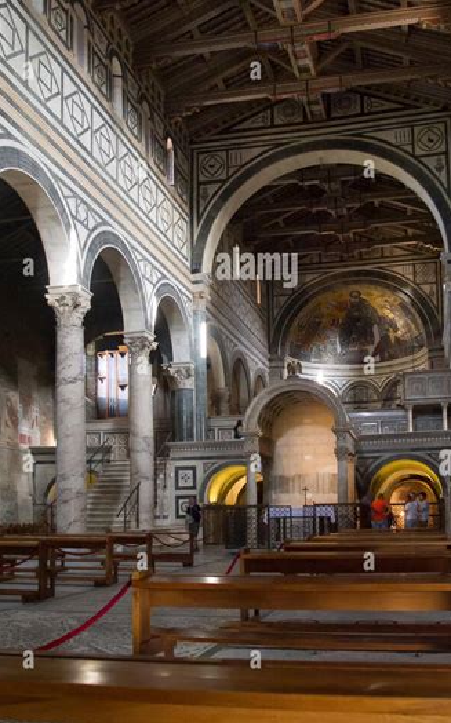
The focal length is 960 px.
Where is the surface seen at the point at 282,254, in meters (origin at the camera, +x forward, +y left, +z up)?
(41.39, -2.45, 4.67)

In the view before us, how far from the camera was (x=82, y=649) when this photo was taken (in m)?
6.64

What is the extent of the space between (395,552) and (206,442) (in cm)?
1875

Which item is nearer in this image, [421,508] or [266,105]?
[421,508]

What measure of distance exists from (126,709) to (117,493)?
24151 millimetres

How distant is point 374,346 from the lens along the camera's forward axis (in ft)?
144

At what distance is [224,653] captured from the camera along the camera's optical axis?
20.1 ft

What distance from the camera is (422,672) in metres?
2.58

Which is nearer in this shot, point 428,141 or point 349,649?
point 349,649

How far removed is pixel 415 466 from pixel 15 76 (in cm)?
1583

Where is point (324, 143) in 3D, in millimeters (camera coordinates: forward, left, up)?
(29354, -3078, 6758)

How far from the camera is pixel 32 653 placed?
3.01 meters

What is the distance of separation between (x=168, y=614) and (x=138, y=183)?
16.9 metres

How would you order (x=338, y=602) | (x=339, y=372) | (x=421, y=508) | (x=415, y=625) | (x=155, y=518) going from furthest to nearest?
1. (x=339, y=372)
2. (x=155, y=518)
3. (x=421, y=508)
4. (x=415, y=625)
5. (x=338, y=602)

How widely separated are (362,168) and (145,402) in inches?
523

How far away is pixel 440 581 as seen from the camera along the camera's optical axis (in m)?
4.91

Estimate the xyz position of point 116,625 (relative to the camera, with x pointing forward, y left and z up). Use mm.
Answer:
(7984, 883, -2147)

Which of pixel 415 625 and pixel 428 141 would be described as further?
pixel 428 141

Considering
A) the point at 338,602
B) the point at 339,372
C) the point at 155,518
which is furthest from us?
the point at 339,372

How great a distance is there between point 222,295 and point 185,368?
210 inches

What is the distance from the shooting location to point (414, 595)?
15.5ft

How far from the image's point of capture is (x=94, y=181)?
2075 centimetres

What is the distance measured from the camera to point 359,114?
29111mm
